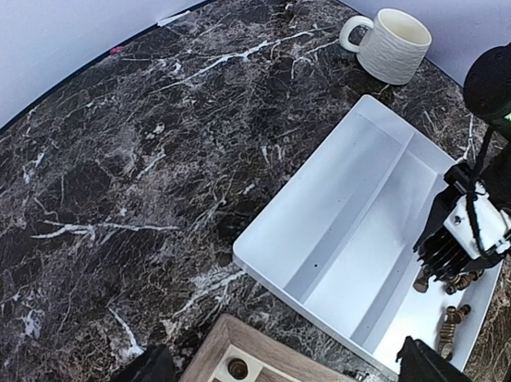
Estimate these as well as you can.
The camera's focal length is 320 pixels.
**How far vertically does the white mug sit from the gripper's forward line, in the gripper's own frame?**
112 mm up

**lateral offset of the white mug from the gripper fingers?**
155 mm right

**Left/right offset of the white divided tray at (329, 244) with respect to the end effector?**
48 mm right

**How far must I push the gripper forward so the fingertips line up with the white mug?**
390 mm

**With 510 mm more along my pointing direction, would I still be short of the white divided tray? True or false?**
false

